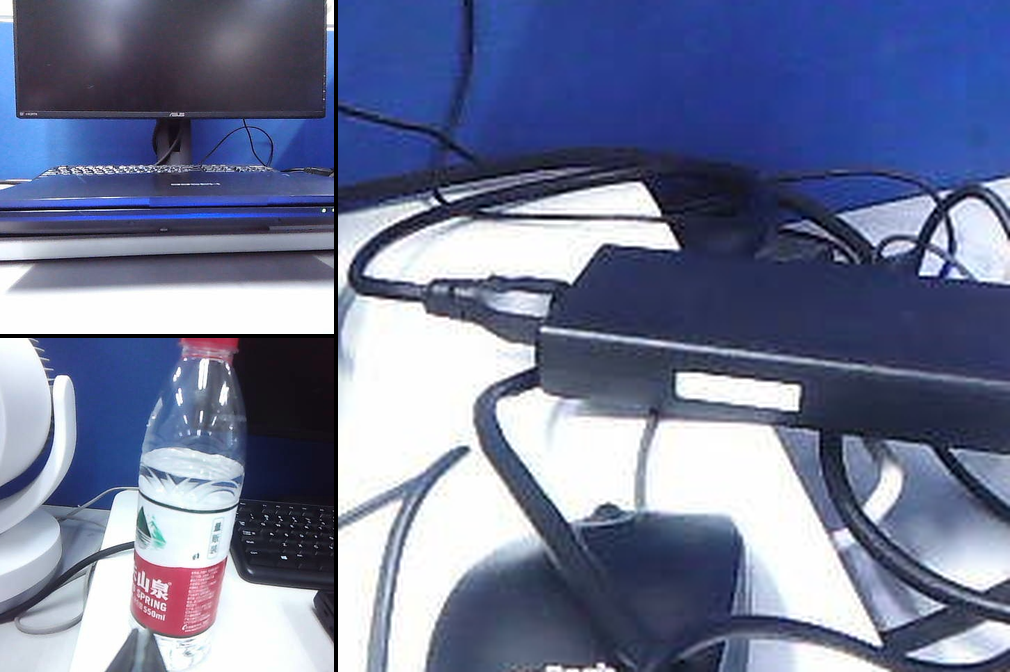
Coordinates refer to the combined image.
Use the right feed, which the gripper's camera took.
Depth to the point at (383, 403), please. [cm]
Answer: 39.3
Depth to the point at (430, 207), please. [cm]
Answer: 55.9
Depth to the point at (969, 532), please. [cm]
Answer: 39.6
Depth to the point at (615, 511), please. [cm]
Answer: 29.5
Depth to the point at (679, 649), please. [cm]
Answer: 22.4
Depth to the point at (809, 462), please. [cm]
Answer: 36.8
